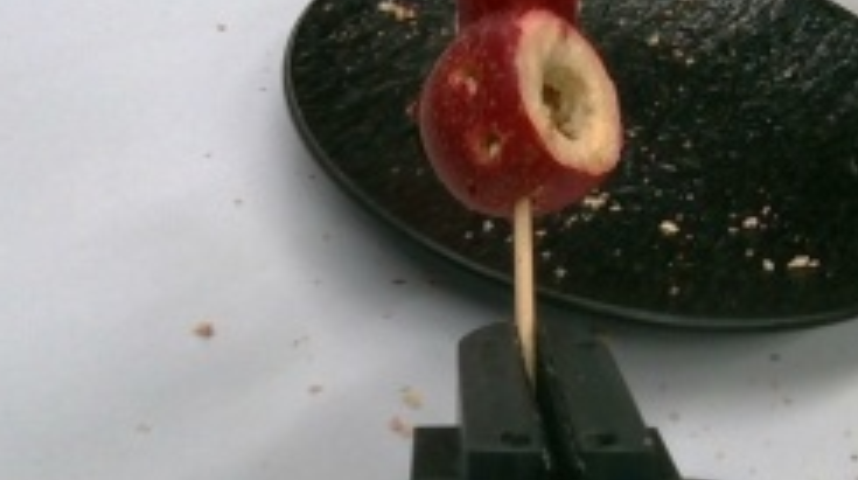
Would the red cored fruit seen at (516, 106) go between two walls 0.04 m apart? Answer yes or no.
Yes.
